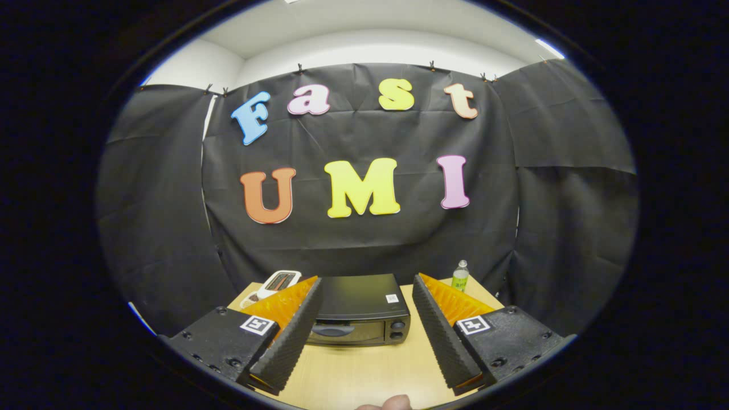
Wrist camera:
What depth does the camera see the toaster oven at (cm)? 39.5
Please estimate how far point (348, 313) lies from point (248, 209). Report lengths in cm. 78.8
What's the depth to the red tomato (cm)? No red tomato in view
